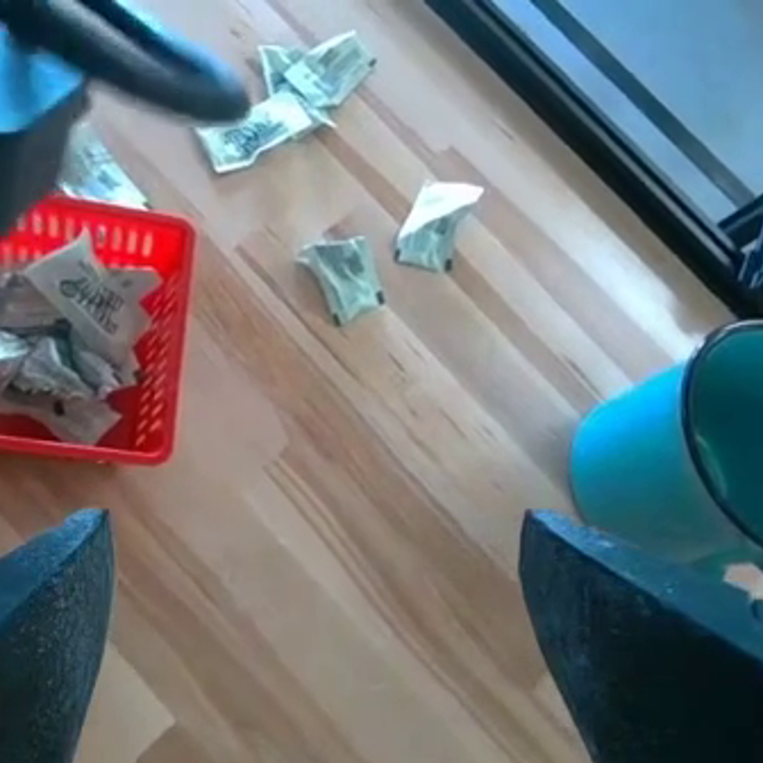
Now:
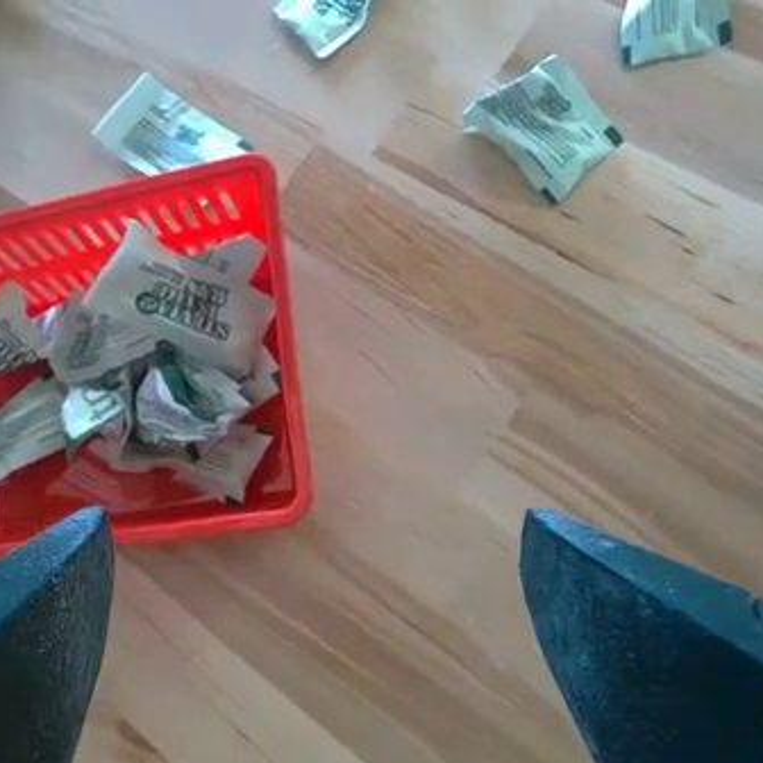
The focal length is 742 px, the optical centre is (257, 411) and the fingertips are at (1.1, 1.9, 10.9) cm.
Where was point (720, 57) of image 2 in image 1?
[443, 278]
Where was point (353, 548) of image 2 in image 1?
[154, 508]
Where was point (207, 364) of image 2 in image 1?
[90, 348]
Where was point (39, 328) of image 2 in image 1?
out of view
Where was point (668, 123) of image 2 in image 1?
[409, 303]
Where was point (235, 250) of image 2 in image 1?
[138, 276]
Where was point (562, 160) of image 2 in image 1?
[350, 300]
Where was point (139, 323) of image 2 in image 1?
[55, 300]
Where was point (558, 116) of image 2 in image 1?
[355, 273]
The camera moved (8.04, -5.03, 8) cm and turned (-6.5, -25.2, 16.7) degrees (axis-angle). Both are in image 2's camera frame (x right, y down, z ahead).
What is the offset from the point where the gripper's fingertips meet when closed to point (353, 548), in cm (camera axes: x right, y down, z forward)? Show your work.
Match in image 1: (154, 508)
Lens distortion: small
Corrected for the turn = (154, 508) rotated by (6.5, 25.2, -16.7) degrees = (505, 403)
Parallax in x = 505 − 353 = 152 px
Pixels from centre = 505 − 257 = 248 px
Depth = (focal length × move right − pixels from centre × move ahead) / parallax = (742 × 8.04 − 248 × 8) / 152 = (5965.68 − 1984) / 152 = 3981.68 / 152 = 26.2 cm
Right of the camera = (x − centre x) × depth / focal length = (353 − 257) × 26.2 / 742 = 3.4 cm
Down from the camera = (y − centre y) × depth / focal length = (548 − 411) × 26.2 / 742 = 4.8 cm
From the fingertips = (right, down, depth) − fingertips = (3.4, 4.8, 26.2) − (1.1, 1.9, 10.9) = (2.3, 2.9, 15.3) cm
Would closing now pinch that exact spot? no
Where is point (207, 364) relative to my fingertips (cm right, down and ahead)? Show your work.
Match in image 1: (90, 348)
Lens distortion: small
Corrected for the turn = (90, 348) rotated by (6.5, 25.2, -16.7) degrees = (393, 266)
Parallax in x = 393 − 207 = 186 px
Pixels from centre = 393 − 257 = 136 px
Depth = (focal length × move right − pixels from centre × move ahead) / parallax = (742 × 8.04 − 136 × 8) / 186 = (5965.68 − 1088) / 186 = 4877.68 / 186 = 26.2 cm
Right of the camera = (x − centre x) × depth / focal length = (207 − 257) × 26.2 / 742 = -1.8 cm
Down from the camera = (y − centre y) × depth / focal length = (364 − 411) × 26.2 / 742 = -1.7 cm
From the fingertips = (right, down, depth) − fingertips = (-1.8, -1.7, 26.2) − (1.1, 1.9, 10.9) = (-2.9, -3.6, 15.3) cm
Would closing now pinch that exact spot? no
